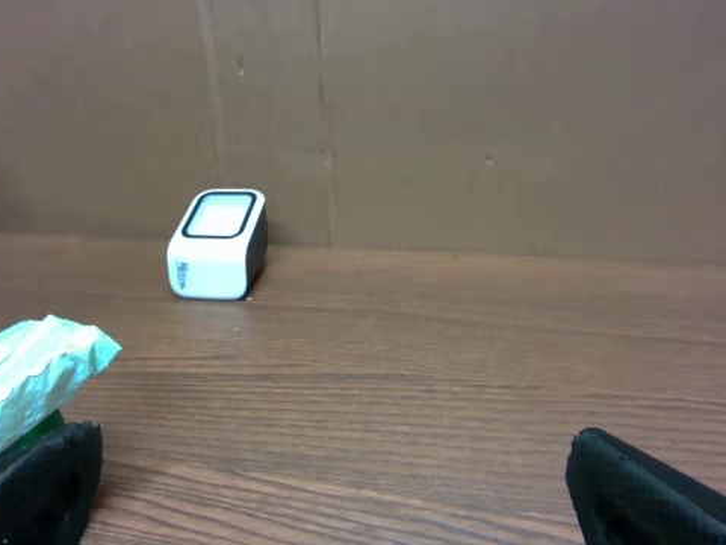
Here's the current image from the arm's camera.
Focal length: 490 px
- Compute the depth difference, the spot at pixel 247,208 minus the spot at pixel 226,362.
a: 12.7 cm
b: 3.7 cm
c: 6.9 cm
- a
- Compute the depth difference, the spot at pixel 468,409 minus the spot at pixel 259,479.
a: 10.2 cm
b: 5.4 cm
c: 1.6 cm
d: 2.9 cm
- b
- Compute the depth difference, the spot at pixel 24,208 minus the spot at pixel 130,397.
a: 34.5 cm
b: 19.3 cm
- a
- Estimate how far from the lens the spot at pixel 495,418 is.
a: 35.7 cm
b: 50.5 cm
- a
